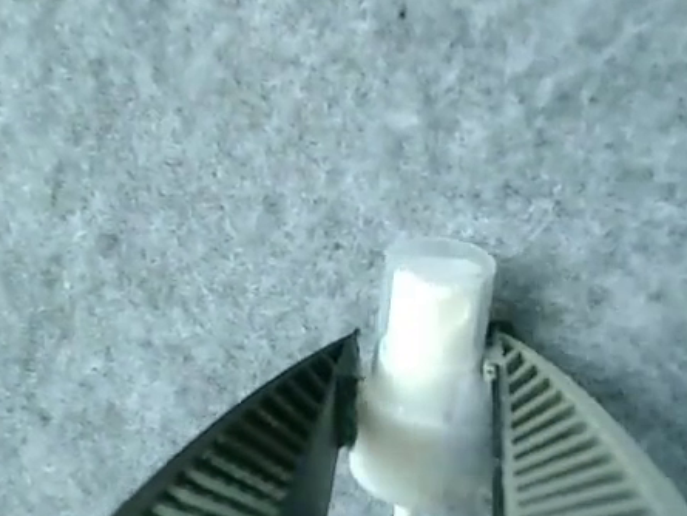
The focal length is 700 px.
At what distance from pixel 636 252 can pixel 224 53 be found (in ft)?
0.247

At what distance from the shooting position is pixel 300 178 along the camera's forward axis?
0.124 metres

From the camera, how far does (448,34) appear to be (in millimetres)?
103

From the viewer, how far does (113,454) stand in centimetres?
17.8

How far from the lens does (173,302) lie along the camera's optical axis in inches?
5.85

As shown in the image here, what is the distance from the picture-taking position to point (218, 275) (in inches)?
5.53

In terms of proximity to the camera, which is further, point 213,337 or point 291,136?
point 213,337

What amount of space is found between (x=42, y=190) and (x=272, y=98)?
62mm

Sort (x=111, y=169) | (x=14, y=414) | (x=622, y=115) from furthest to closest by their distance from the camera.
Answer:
(x=14, y=414) → (x=111, y=169) → (x=622, y=115)

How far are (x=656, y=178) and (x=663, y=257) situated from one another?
0.012 m

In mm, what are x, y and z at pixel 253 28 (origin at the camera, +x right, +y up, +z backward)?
(-15, 38, -116)

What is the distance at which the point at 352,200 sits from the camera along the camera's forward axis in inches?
4.76

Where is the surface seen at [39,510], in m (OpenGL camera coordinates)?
(-0.085, -0.070, -0.202)

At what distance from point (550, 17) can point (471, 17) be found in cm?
1.1

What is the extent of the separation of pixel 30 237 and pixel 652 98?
0.428ft

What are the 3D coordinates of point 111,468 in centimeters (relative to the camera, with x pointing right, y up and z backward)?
(-5.8, -5.3, -18.0)

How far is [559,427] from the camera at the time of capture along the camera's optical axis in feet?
0.324

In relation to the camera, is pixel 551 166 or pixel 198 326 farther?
pixel 198 326

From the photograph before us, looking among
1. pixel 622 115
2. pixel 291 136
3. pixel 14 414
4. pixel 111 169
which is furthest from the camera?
pixel 14 414

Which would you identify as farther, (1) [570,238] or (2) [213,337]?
(2) [213,337]

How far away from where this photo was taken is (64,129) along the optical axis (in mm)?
143

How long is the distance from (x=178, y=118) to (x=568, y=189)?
7.1 centimetres

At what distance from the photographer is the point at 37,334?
0.171m
